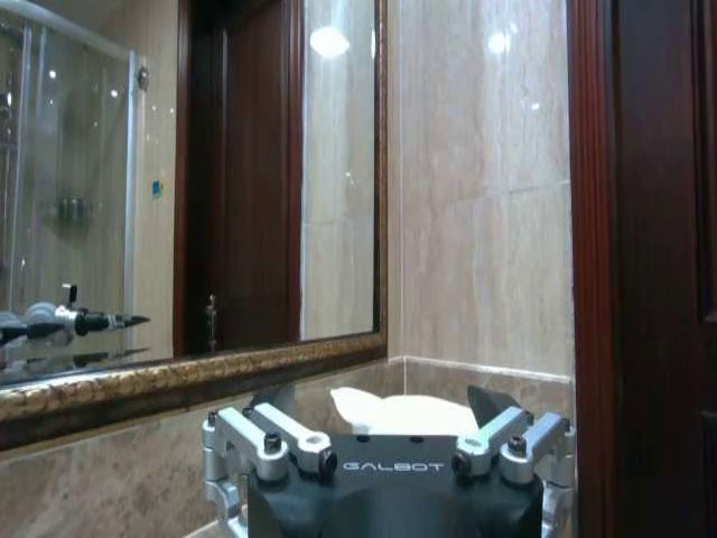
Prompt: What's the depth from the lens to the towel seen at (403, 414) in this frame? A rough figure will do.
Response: approximately 59 cm

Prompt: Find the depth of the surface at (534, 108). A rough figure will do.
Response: approximately 79 cm

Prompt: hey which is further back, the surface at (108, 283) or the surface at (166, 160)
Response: the surface at (108, 283)

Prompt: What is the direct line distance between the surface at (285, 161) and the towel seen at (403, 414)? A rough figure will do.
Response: approximately 100 cm

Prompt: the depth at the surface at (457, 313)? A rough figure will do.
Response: approximately 86 cm

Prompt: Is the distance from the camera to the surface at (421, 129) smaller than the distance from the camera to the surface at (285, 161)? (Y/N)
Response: Y

